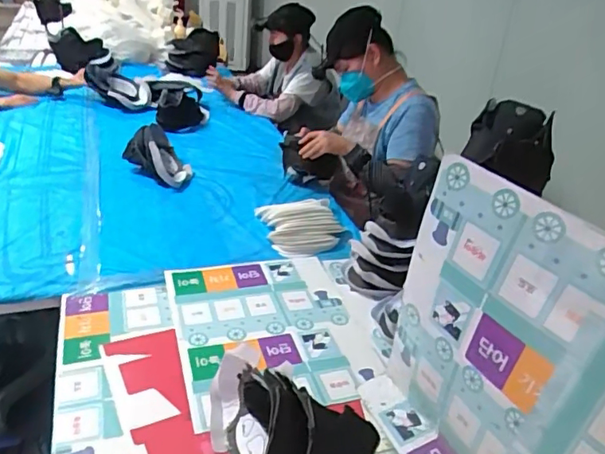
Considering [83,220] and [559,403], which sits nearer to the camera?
[559,403]

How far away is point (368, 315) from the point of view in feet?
3.964

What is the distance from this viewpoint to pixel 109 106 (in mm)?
2188

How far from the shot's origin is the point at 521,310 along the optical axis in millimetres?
714

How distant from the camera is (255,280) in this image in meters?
1.278

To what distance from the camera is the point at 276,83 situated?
2.736 meters

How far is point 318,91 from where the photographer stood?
2.335 m

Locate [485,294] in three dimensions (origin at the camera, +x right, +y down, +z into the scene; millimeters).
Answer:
(260, 95, 750)

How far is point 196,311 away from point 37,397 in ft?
3.144

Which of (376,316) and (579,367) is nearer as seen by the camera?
(579,367)

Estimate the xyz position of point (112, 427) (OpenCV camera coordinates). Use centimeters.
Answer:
(-32.2, 33.9, 89.8)

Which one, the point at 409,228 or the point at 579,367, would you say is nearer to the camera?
the point at 579,367

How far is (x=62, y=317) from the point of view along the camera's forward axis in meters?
1.101

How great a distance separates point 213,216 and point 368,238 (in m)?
0.481

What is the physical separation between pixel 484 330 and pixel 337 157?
1100mm

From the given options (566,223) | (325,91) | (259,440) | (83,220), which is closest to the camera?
(566,223)

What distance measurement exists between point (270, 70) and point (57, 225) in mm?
1566

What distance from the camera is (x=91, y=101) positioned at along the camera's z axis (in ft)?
7.078

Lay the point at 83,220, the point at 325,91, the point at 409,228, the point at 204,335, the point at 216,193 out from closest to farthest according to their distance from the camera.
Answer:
the point at 204,335
the point at 409,228
the point at 83,220
the point at 216,193
the point at 325,91

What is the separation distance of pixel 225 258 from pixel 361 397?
516 mm

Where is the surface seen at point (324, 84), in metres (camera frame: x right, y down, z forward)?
(0.093, -0.609, 2.256)

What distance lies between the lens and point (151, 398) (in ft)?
3.118

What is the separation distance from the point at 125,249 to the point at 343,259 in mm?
574
